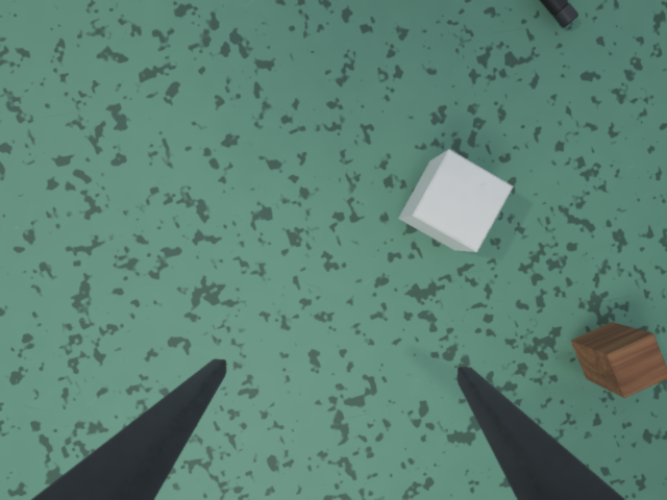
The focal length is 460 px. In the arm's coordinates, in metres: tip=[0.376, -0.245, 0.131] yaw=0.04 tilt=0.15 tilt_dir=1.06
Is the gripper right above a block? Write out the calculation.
Block: pixel (620, 358)
Going straight down, the gripper lands at: (325, 309)
Error right in the image ≈ 0.172 m
Error up in the image ≈ -0.020 m
Image right, in the arm's axes = (cos(yaw), sin(yaw)) = (cos(0.04), sin(0.04)) = (0.999, 0.040)
Image up, in the arm's axes = (-sin(yaw), cos(yaw)) = (-0.040, 0.999)
Move = error right × image right + error up × image up = 0.172 × (0.999, 0.040) + (-0.020) × (-0.040, 0.999) = (0.173, -0.013) m
New position = tip + move = (0.376, -0.245) + (0.173, -0.013) = (0.549, -0.258) m
Length of the move = √(0.173² + (-0.013)²) = 0.173 m
Lined up (within 0.02 m)? 0.173 ≥ 0.02, so no
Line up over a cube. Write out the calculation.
Cube: pixel (455, 202)
Going straight down, the gripper lands at: (325, 309)
Error right in the image ≈ 0.070 m
Error up in the image ≈ 0.068 m
Image right, in the arm's axes = (cos(yaw), sin(yaw)) = (cos(0.04), sin(0.04)) = (0.999, 0.040)
Image up, in the arm's axes = (-sin(yaw), cos(yaw)) = (-0.040, 0.999)
Move = error right × image right + error up × image up = 0.070 × (0.999, 0.040) + 0.068 × (-0.040, 0.999) = (0.067, 0.071) m
New position = tip + move = (0.376, -0.245) + (0.067, 0.071) = (0.443, -0.174) m
Length of the move = √(0.067² + 0.071²) = 0.098 m
Lined up to begin with (within 0.02 m)? 0.098 ≥ 0.02, so no
